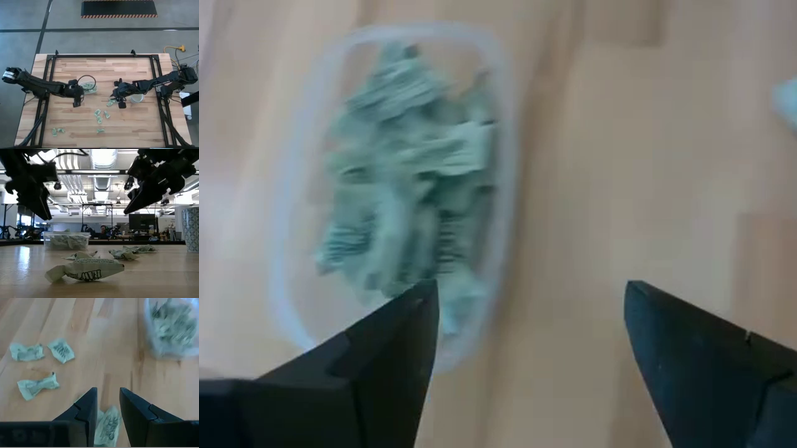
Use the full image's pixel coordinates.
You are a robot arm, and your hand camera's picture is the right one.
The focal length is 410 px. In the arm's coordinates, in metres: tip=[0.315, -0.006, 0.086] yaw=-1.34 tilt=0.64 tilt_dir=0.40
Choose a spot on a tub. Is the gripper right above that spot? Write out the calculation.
Tub: at (403, 205)
Spot straight below the gripper: (540, 316)
Gap right in the picture ~ -0.051 m
Gap up in the picture ~ 0.041 m
Picture right, in the arm's axes = (cos(yaw), sin(yaw)) = (cos(-1.34), sin(-1.34)) = (0.229, -0.973)
Picture up, in the arm's axes = (-sin(yaw), cos(yaw)) = (0.973, 0.229)
Move = gap right * picture right + gap up * picture up = -0.051 * (0.229, -0.973) + 0.041 * (0.973, 0.229) = (0.028, 0.059) m
Goal = tip + move = (0.315, -0.006) + (0.028, 0.059) = (0.343, 0.053) m
Length of the move = sqrt(0.028**2 + 0.059**2) = 0.065 m
Lined up (within 0.02 m)? 0.065 >= 0.02, so no
